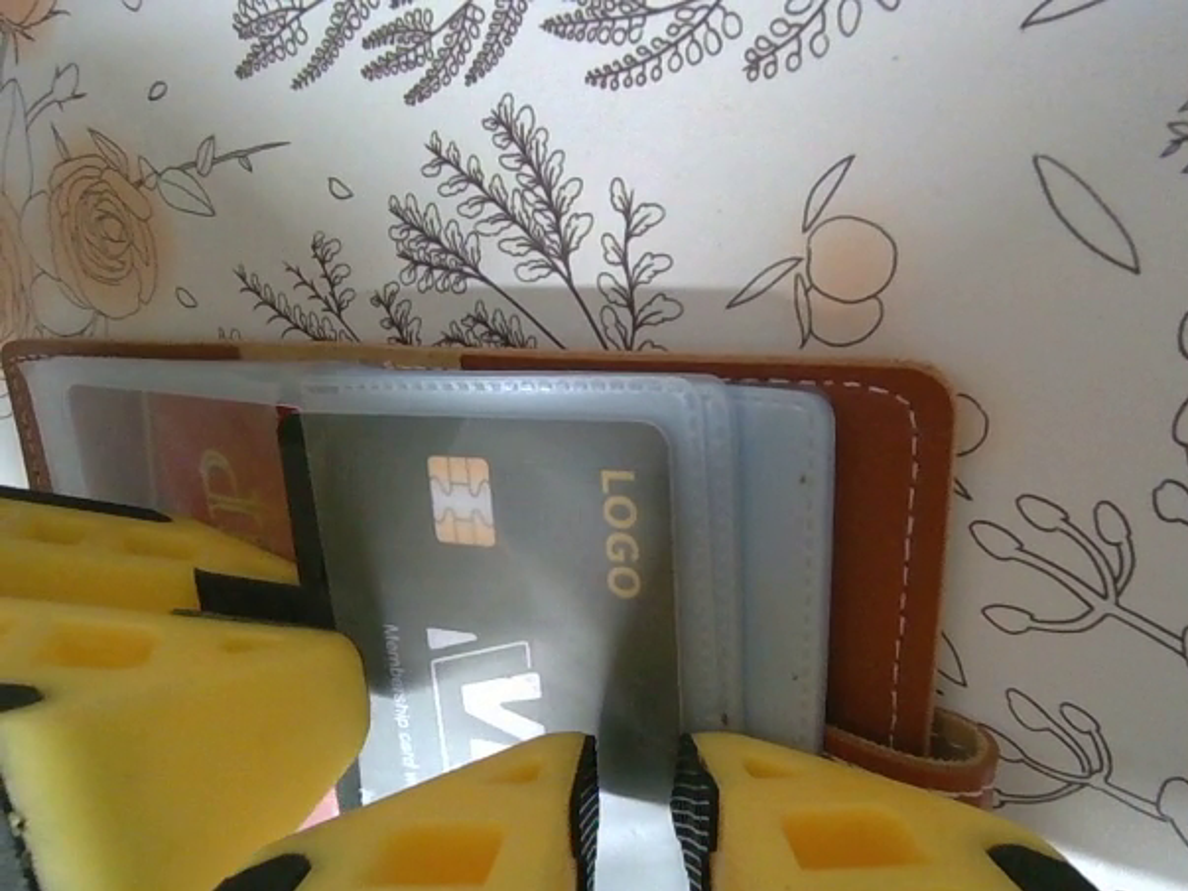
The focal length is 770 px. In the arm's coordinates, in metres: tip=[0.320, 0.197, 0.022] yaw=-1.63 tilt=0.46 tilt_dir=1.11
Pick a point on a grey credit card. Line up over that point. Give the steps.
Grey credit card: at (532, 570)
Spot straight below the gripper: (646, 765)
Gap right in the image ≈ -0.013 m
Gap up in the image ≈ 0.024 m
Image right, in the arm's axes = (cos(yaw), sin(yaw)) = (cos(-1.63), sin(-1.63)) = (-0.059, -0.998)
Image up, in the arm's axes = (-sin(yaw), cos(yaw)) = (0.998, -0.059)
Move = gap right · image right + gap up · image up = -0.013 · (-0.059, -0.998) + 0.024 · (0.998, -0.059) = (0.025, 0.012) m
New position = tip + move = (0.320, 0.197) + (0.025, 0.012) = (0.345, 0.209) m
Length of the move = √(0.025² + 0.012²) = 0.028 m
Lined up before moving (within 0.02 m)? 0.028 ≥ 0.02, so no
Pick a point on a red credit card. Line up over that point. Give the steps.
Red credit card: at (186, 466)
Spot straight below the gripper: (646, 765)
Gap right in the image ≈ -0.079 m
Gap up in the image ≈ 0.030 m
Image right, in the arm's axes = (cos(yaw), sin(yaw)) = (cos(-1.63), sin(-1.63)) = (-0.059, -0.998)
Image up, in the arm's axes = (-sin(yaw), cos(yaw)) = (0.998, -0.059)
Move = gap right · image right + gap up · image up = -0.079 · (-0.059, -0.998) + 0.030 · (0.998, -0.059) = (0.035, 0.077) m
New position = tip + move = (0.320, 0.197) + (0.035, 0.077) = (0.355, 0.274) m
Length of the move = √(0.035² + 0.077²) = 0.085 m
Lined up before moving (within 0.02 m)? 0.085 ≥ 0.02, so no
